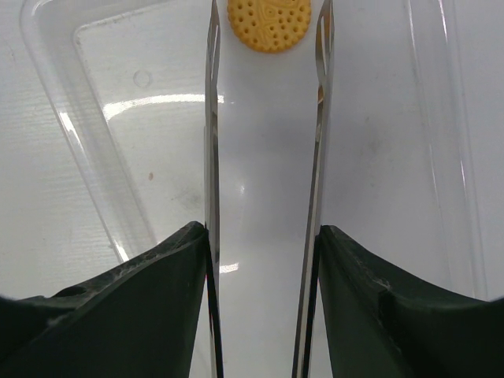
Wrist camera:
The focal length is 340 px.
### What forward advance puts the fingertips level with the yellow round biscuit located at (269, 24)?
The fingertips would draw level with the yellow round biscuit located at (269, 24) after a forward move of 4.7 inches.

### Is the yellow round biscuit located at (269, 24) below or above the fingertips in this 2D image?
In the 2D image, the yellow round biscuit located at (269, 24) is above the fingertips.

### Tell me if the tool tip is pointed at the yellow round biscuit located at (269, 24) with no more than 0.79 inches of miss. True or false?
false

